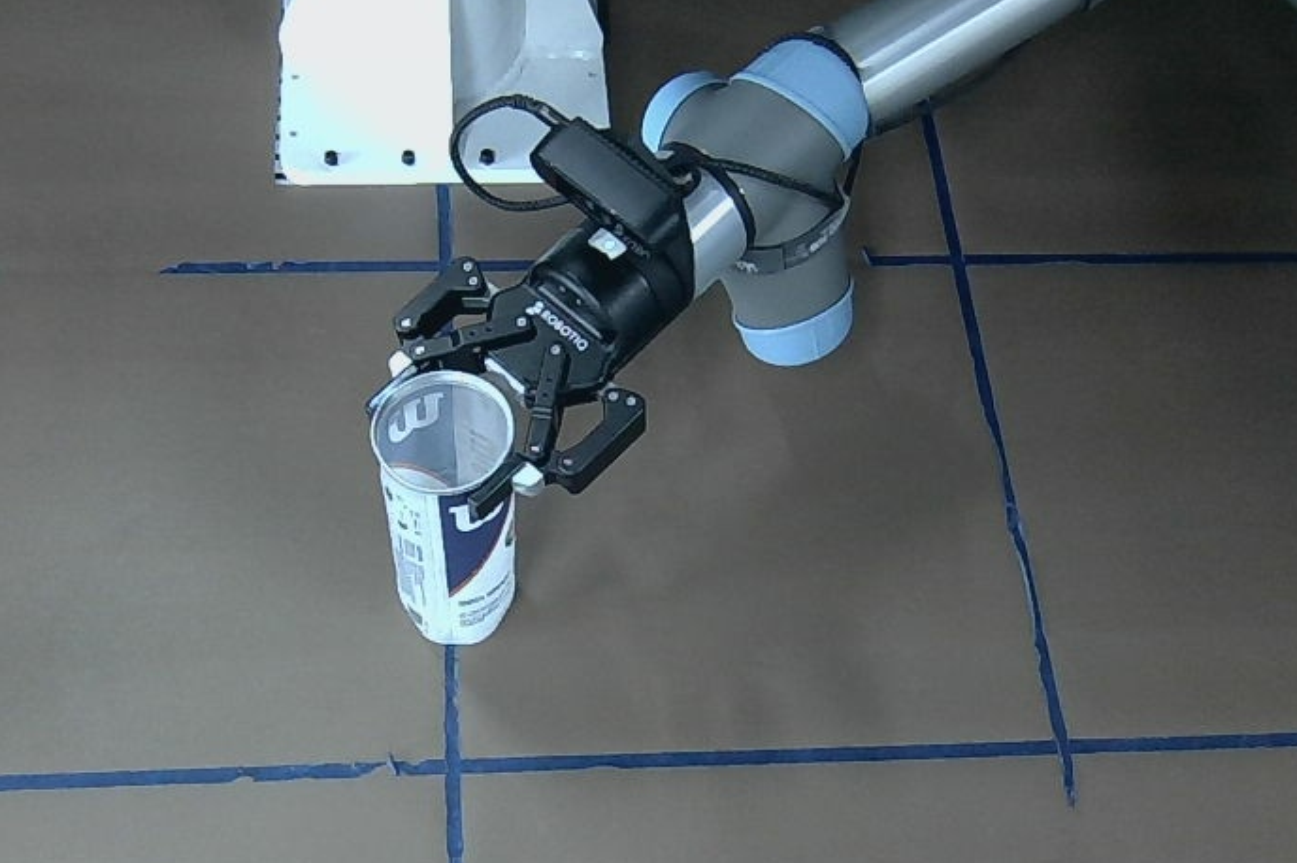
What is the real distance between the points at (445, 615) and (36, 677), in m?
0.269
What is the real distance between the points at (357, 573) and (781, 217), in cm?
35.9
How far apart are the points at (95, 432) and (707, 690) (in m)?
0.466
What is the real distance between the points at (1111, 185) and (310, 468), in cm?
69.0
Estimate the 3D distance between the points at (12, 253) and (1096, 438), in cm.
82.0
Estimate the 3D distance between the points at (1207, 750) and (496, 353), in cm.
54.0
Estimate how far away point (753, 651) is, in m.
0.876
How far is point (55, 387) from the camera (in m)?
0.932
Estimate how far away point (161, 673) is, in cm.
85.0
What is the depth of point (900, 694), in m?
0.868
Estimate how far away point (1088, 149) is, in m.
1.069
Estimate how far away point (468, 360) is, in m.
0.714
